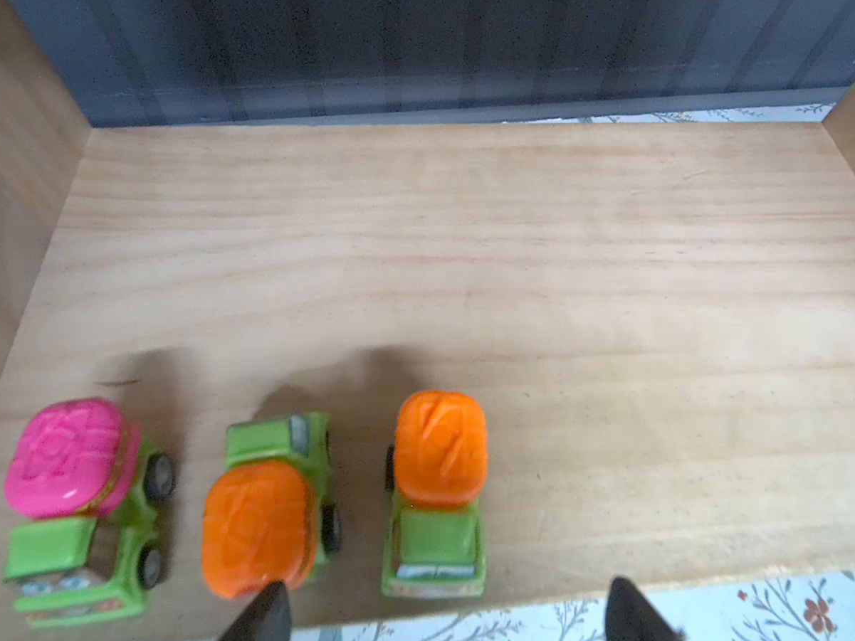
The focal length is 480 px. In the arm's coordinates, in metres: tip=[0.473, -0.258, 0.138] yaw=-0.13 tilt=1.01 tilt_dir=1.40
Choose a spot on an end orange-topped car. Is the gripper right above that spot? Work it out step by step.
End orange-topped car: pixel (436, 490)
Spot straight below the gripper: (431, 623)
Gap right in the picture ~ -0.001 m
Gap up in the picture ~ 0.027 m
Picture right, in the arm's axes = (cos(yaw), sin(yaw)) = (cos(-0.13), sin(-0.13)) = (0.992, -0.130)
Picture up, in the arm's axes = (-sin(yaw), cos(yaw)) = (0.130, 0.992)
Move = gap right * picture right + gap up * picture up = -0.001 * (0.992, -0.130) + 0.027 * (0.130, 0.992) = (0.003, 0.027) m
Target = tip + move = (0.473, -0.258) + (0.003, 0.027) = (0.476, -0.231) m
Distance to move = sqrt(0.003**2 + 0.027**2) = 0.027 m
Lined up (within 0.02 m)? 0.027 >= 0.02, so no
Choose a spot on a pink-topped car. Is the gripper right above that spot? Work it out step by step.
Pink-topped car: pixel (81, 505)
Spot straight below the gripper: (431, 623)
Gap right in the picture ~ -0.091 m
Gap up in the picture ~ 0.024 m
Picture right, in the arm's axes = (cos(yaw), sin(yaw)) = (cos(-0.13), sin(-0.13)) = (0.992, -0.130)
Picture up, in the arm's axes = (-sin(yaw), cos(yaw)) = (0.130, 0.992)
Move = gap right * picture right + gap up * picture up = -0.091 * (0.992, -0.130) + 0.024 * (0.130, 0.992) = (-0.087, 0.036) m
Target = tip + move = (0.473, -0.258) + (-0.087, 0.036) = (0.386, -0.222) m
Distance to move = sqrt((-0.087)**2 + 0.036**2) = 0.094 m
Lined up (within 0.02 m)? 0.094 >= 0.02, so no
